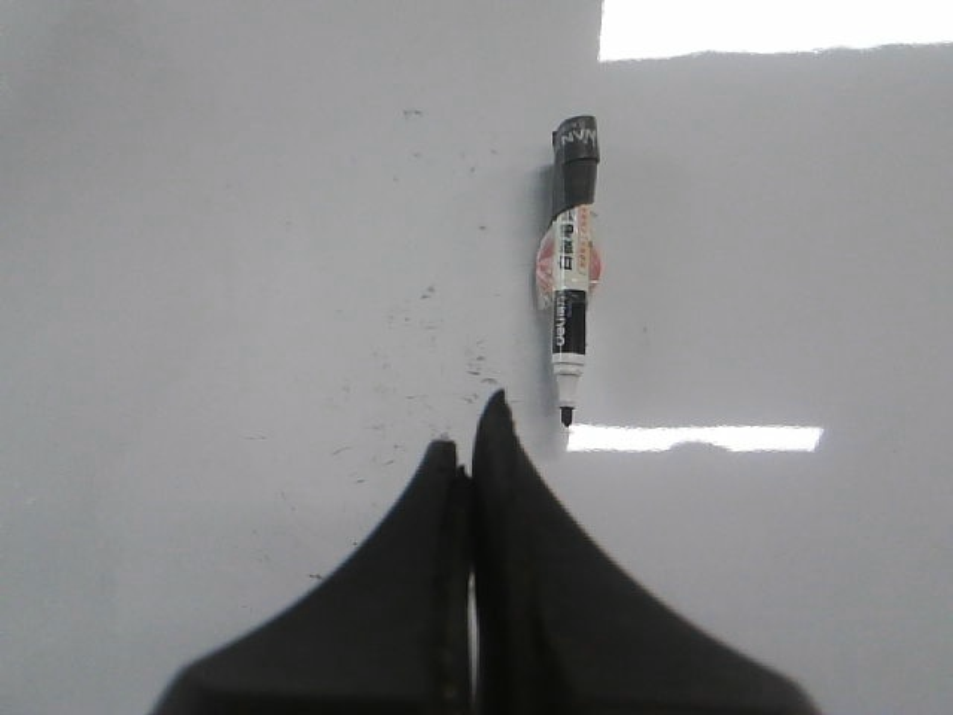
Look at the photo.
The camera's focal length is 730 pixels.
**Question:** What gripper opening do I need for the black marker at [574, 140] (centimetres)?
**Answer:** 1.6 centimetres

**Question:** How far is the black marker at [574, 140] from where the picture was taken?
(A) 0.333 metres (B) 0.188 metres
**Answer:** (A)

